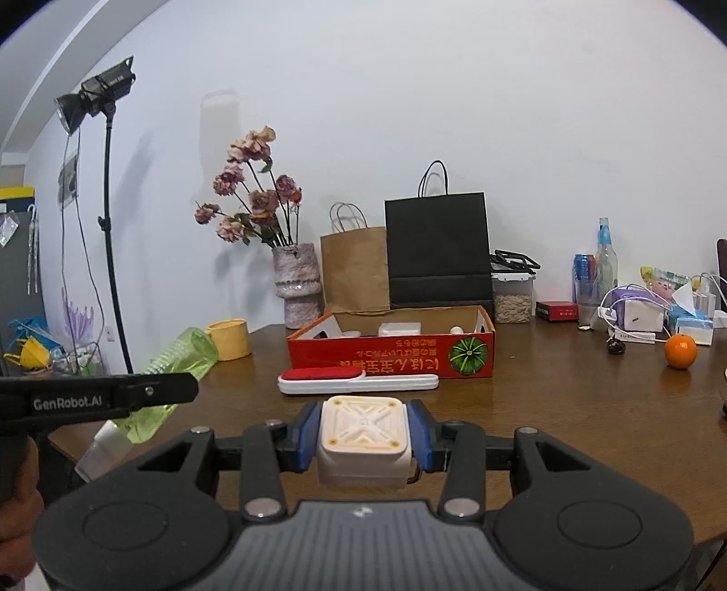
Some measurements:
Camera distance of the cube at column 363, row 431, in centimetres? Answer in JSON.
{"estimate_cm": 11.1}
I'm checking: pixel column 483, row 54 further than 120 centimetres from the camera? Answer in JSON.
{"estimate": false}
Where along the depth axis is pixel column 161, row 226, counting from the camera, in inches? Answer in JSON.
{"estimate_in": 46.8}
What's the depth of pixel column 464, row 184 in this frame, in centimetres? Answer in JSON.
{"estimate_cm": 83.4}
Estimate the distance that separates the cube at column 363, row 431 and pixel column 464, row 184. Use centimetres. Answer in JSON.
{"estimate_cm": 88.1}
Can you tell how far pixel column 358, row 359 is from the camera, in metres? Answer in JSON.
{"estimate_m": 0.525}
